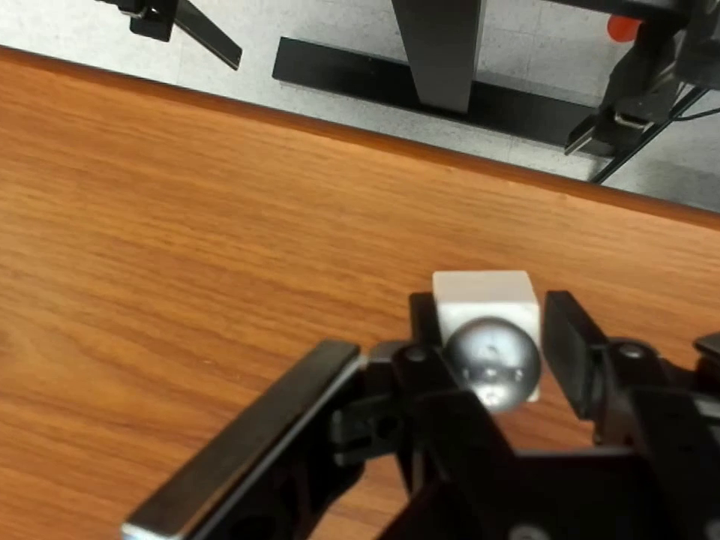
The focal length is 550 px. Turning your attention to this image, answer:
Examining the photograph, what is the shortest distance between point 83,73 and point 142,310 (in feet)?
0.353

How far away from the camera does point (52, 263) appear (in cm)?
25.9

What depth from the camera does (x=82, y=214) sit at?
255 millimetres

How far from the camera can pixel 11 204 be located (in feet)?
0.855

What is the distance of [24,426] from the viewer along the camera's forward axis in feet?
0.876

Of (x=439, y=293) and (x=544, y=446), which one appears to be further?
(x=544, y=446)

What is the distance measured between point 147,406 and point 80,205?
0.094 m

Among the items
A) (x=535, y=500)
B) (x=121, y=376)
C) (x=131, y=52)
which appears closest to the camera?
(x=535, y=500)

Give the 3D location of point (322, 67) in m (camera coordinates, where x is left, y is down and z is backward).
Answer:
(0.060, -0.338, -0.924)

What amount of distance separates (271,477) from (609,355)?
81 mm

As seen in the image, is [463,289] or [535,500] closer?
[535,500]

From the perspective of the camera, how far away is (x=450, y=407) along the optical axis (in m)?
0.098

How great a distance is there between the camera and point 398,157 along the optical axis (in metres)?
0.229

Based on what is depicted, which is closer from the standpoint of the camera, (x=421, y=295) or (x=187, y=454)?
(x=421, y=295)

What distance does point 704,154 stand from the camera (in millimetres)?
855

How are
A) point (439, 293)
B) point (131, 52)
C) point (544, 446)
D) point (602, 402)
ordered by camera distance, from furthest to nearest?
point (131, 52)
point (544, 446)
point (439, 293)
point (602, 402)

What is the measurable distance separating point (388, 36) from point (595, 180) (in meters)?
0.419

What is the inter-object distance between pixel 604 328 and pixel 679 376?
10.5cm

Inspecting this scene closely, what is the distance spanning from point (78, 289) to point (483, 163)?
0.188m

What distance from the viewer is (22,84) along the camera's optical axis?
25.5cm

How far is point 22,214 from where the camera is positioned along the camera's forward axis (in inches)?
10.24

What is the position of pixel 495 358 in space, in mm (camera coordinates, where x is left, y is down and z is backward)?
(-36, 24, -145)

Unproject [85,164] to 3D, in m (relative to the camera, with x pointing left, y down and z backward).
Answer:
(0.120, -0.046, -0.253)
